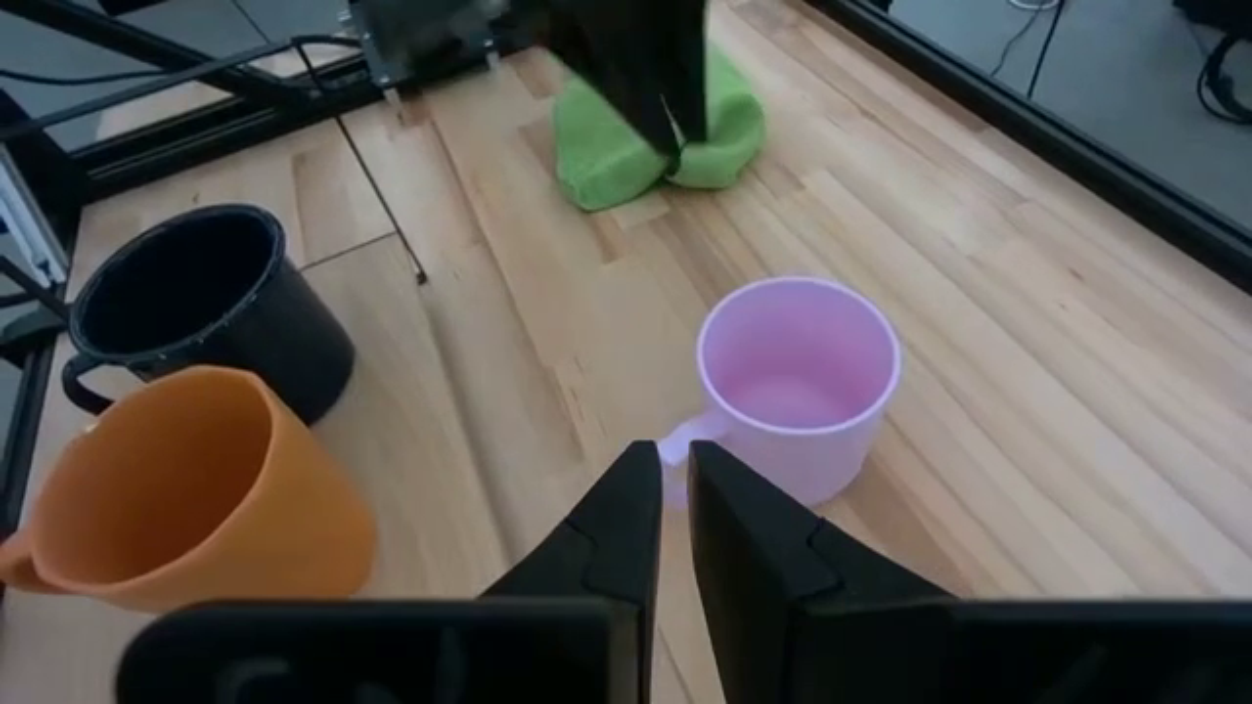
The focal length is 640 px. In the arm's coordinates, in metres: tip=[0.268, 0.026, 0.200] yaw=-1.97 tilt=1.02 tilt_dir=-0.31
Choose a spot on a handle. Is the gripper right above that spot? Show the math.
Handle: pixel (81, 364)
Going straight down, the gripper lands at: (720, 694)
Gap right in the image ≈ -0.285 m
Gap up in the image ≈ 0.126 m
Image right, in the arm's axes = (cos(yaw), sin(yaw)) = (cos(-1.97), sin(-1.97)) = (-0.389, -0.921)
Image up, in the arm's axes = (-sin(yaw), cos(yaw)) = (0.921, -0.389)
Move = gap right · image right + gap up · image up = -0.285 · (-0.389, -0.921) + 0.126 · (0.921, -0.389) = (0.227, 0.213) m
Goal = tip + move = (0.268, 0.026) + (0.227, 0.213) = (0.495, 0.239) m
Length of the move = √(0.227² + 0.213²) = 0.311 m
Lined up (within 0.02 m)? 0.311 ≥ 0.02, so no
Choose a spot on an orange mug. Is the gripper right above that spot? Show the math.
Orange mug: pixel (202, 507)
Going straight down, the gripper lands at: (720, 694)
Gap right in the image ≈ -0.219 m
Gap up in the image ≈ 0.065 m
Image right, in the arm's axes = (cos(yaw), sin(yaw)) = (cos(-1.97), sin(-1.97)) = (-0.389, -0.921)
Image up, in the arm's axes = (-sin(yaw), cos(yaw)) = (0.921, -0.389)
Move = gap right · image right + gap up · image up = -0.219 · (-0.389, -0.921) + 0.065 · (0.921, -0.389) = (0.145, 0.176) m
Goal = tip + move = (0.268, 0.026) + (0.145, 0.176) = (0.413, 0.202) m
Length of the move = √(0.145² + 0.176²) = 0.228 m
Lined up (within 0.02 m)? 0.228 ≥ 0.02, so no
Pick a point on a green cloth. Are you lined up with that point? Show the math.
Green cloth: pixel (611, 167)
Going straight down, the gripper lands at: (720, 694)
Gap right in the image ≈ -0.049 m
Gap up in the image ≈ 0.355 m
Image right, in the arm's axes = (cos(yaw), sin(yaw)) = (cos(-1.97), sin(-1.97)) = (-0.389, -0.921)
Image up, in the arm's axes = (-sin(yaw), cos(yaw)) = (0.921, -0.389)
Move = gap right · image right + gap up · image up = -0.049 · (-0.389, -0.921) + 0.355 · (0.921, -0.389) = (0.346, -0.093) m
Goal = tip + move = (0.268, 0.026) + (0.346, -0.093) = (0.614, -0.067) m
Length of the move = √(0.346² + (-0.093)²) = 0.358 m
Lined up (within 0.02 m)? 0.358 ≥ 0.02, so no
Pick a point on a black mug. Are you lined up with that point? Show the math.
Black mug: pixel (198, 300)
Going straight down, the gripper lands at: (720, 694)
Gap right in the image ≈ -0.266 m
Gap up in the image ≈ 0.184 m
Image right, in the arm's axes = (cos(yaw), sin(yaw)) = (cos(-1.97), sin(-1.97)) = (-0.389, -0.921)
Image up, in the arm's axes = (-sin(yaw), cos(yaw)) = (0.921, -0.389)
Move = gap right · image right + gap up · image up = -0.266 · (-0.389, -0.921) + 0.184 · (0.921, -0.389) = (0.273, 0.173) m
Goal = tip + move = (0.268, 0.026) + (0.273, 0.173) = (0.541, 0.199) m
Length of the move = √(0.273² + 0.173²) = 0.323 m
Lined up (within 0.02 m)? 0.323 ≥ 0.02, so no
